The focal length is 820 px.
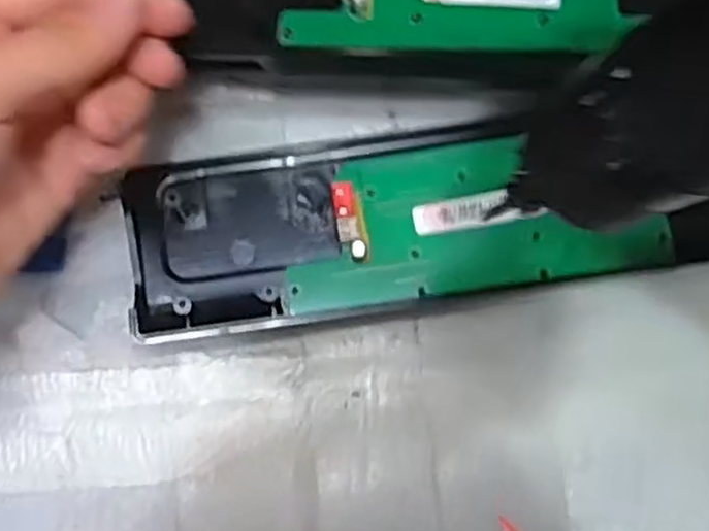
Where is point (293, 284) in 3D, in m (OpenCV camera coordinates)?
(-0.022, 0.007, 0.294)

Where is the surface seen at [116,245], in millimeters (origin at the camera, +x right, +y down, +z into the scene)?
(-90, -7, 304)

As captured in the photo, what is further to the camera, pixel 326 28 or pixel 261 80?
pixel 261 80

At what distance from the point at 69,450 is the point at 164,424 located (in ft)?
0.112

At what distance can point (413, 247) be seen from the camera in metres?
0.298

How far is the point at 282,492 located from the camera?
0.944 feet

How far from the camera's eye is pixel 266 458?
0.290m

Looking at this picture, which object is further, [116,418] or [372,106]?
[372,106]

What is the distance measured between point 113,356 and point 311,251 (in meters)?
0.082

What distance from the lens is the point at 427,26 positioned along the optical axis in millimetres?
287

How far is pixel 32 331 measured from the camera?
11.62 inches

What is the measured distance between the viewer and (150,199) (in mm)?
300

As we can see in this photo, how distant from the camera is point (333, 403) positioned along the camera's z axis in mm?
295

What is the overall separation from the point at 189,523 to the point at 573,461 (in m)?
0.137

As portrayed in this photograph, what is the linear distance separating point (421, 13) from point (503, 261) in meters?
0.092

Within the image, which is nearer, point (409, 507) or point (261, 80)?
point (409, 507)

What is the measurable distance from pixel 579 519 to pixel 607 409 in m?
0.040

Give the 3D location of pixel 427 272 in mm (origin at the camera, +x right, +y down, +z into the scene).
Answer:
(26, 2, 297)

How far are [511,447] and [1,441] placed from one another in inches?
7.11

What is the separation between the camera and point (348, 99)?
1.069 feet

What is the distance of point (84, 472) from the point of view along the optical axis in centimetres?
28.2
